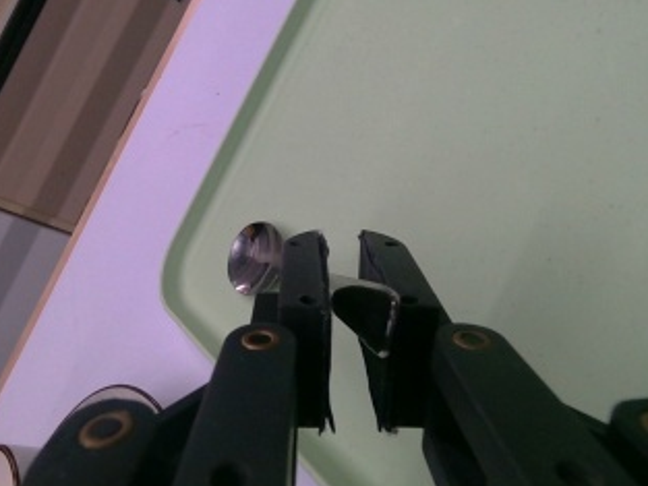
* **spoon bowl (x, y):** <255, 255>
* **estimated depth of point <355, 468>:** 14.7 cm
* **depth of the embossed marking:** no embossed marking in this image
